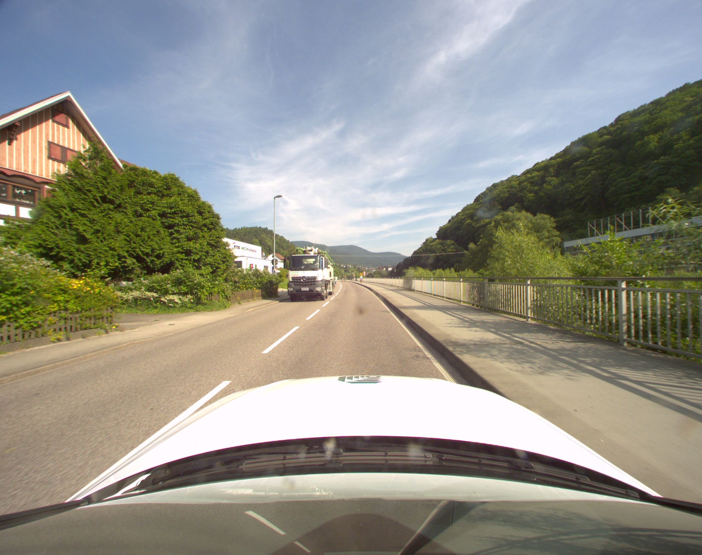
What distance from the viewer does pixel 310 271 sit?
17.6 m

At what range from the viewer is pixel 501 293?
8.77 m

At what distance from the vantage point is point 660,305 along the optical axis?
4.86 metres

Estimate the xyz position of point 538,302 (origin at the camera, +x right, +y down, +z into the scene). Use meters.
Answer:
(5.53, 0.79, 7.95)

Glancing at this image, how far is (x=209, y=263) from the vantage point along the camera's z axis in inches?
693

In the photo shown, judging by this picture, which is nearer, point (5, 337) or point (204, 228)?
point (5, 337)

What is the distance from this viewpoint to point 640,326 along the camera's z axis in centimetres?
470

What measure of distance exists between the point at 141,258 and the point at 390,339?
49.6ft

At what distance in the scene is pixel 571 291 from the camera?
19.0 ft

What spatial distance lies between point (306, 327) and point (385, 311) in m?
4.38

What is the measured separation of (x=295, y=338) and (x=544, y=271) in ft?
23.7

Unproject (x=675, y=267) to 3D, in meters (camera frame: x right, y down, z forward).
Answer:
(4.69, -0.12, 3.86)

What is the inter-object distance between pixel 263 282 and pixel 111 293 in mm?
12265

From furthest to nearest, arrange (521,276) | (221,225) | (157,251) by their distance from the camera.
(221,225) > (157,251) > (521,276)

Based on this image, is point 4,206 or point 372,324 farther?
point 4,206

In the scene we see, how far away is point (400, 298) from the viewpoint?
1564cm

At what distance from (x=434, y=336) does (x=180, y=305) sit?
1196 centimetres

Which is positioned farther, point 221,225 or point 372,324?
point 221,225

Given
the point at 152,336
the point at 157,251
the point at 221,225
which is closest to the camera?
the point at 152,336

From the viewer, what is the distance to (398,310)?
1076cm

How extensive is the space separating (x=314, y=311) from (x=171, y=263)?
9688mm

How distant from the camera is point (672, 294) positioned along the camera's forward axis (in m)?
3.85

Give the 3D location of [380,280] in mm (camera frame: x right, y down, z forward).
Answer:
(4248, 689, 45712)
